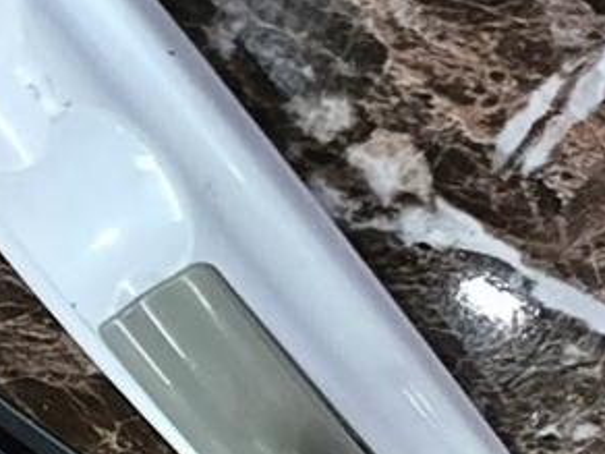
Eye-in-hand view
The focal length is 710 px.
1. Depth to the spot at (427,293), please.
Roughly 12.2 cm.
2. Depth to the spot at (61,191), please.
Roughly 10.0 cm.
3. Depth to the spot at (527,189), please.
Roughly 11.2 cm.
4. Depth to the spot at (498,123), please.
Roughly 10.9 cm.
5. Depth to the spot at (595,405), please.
Roughly 12.7 cm.
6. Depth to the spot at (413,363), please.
Roughly 11.1 cm.
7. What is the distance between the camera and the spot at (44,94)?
Roughly 9.5 cm from the viewpoint.
